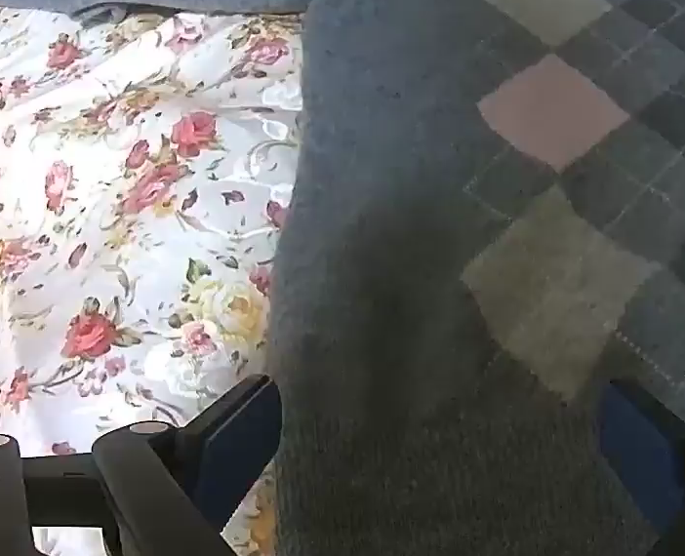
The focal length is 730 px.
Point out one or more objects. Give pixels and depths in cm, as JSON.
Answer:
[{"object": "small grey sweater", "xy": [402, 119], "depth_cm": 28.5}, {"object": "floral sheet", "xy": [40, 179], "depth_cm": 33.8}]

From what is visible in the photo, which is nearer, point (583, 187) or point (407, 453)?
point (407, 453)

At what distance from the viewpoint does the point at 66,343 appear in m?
0.24

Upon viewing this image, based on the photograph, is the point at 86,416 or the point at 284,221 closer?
the point at 86,416

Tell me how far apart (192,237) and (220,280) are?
23 millimetres

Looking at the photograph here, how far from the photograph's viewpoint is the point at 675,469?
0.10 m

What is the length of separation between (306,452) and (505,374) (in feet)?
0.20

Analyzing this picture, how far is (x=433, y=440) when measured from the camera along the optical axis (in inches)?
7.70

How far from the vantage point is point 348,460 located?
0.638ft

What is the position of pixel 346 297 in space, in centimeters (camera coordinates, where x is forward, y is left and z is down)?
(23.0, -0.1, 0.6)

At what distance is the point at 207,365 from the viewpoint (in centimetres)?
23.6

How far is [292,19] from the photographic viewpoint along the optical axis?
353 millimetres

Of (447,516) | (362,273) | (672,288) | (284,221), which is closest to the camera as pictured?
(447,516)

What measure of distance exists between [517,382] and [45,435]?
0.15 metres

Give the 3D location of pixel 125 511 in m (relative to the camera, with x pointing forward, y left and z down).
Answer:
(0.083, 0.027, 0.028)

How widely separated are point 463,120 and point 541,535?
16.8 cm

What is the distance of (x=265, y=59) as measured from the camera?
0.34 m

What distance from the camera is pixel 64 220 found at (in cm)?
32.1
